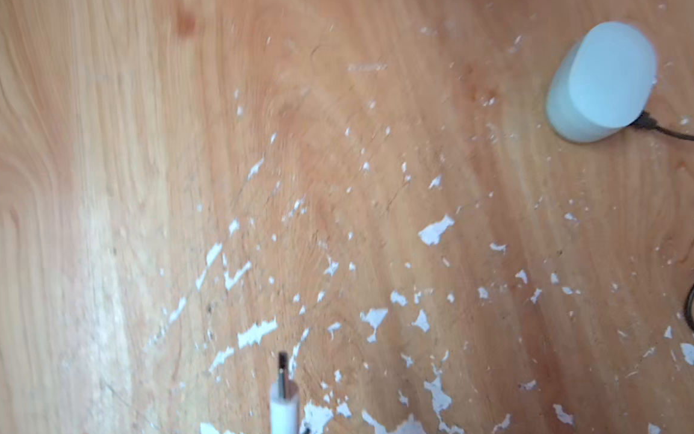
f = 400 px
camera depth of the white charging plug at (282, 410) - 9 cm
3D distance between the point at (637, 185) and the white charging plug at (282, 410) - 24 cm
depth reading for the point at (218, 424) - 18 cm
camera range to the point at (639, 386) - 22 cm
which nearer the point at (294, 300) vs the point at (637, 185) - The point at (294, 300)
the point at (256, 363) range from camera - 19 cm
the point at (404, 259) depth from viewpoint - 21 cm
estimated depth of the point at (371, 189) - 22 cm
